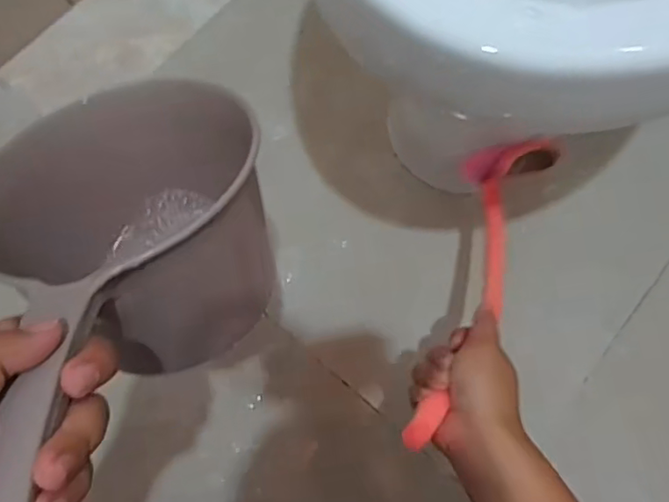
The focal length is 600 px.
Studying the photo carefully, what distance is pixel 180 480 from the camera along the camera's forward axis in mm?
590

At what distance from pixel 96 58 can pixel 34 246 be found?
0.470 m

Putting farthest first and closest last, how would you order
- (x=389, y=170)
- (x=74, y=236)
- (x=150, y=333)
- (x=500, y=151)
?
1. (x=389, y=170)
2. (x=500, y=151)
3. (x=74, y=236)
4. (x=150, y=333)

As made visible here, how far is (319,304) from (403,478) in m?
0.200

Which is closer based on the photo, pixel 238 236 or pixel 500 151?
pixel 238 236

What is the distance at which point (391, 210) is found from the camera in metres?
0.693

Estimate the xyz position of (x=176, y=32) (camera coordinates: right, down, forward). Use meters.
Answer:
(-0.194, -0.269, 0.737)

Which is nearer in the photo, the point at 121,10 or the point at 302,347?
the point at 302,347

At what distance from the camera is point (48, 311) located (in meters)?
0.244

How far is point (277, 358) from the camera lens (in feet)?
2.026

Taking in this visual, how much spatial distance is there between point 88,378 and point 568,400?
53.7cm

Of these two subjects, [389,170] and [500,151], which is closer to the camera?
[500,151]

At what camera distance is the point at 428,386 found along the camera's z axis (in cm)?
42.6

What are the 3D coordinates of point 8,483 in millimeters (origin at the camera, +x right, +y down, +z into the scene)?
(-106, 75, 194)

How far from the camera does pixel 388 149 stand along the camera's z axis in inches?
27.42

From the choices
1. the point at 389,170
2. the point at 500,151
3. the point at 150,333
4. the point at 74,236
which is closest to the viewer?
the point at 150,333

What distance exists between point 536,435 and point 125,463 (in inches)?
16.54

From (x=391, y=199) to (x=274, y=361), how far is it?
0.750 ft

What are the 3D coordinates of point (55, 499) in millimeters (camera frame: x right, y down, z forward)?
(-91, 81, 195)

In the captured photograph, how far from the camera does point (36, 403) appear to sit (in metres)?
0.209

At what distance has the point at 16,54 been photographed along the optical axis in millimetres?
710

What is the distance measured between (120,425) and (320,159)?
1.170 feet

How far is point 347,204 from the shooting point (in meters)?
0.686
